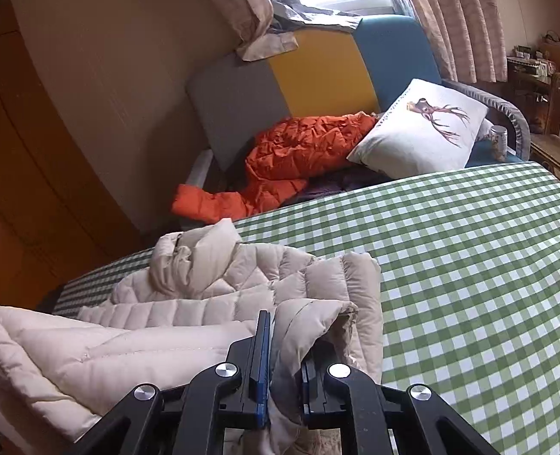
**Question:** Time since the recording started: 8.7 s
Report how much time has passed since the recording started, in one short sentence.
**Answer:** 8.7 seconds have passed since the recording started.

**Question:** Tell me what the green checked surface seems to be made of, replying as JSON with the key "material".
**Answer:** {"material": "fabric"}

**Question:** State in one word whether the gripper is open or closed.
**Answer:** Closed

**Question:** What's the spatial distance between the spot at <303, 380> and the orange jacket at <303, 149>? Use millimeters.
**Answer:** 752 mm

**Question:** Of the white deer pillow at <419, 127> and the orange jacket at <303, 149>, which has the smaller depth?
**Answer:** the white deer pillow

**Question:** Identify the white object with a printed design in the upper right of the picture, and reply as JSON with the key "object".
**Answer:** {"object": "pillow"}

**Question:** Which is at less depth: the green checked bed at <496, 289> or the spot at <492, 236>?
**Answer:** the green checked bed at <496, 289>

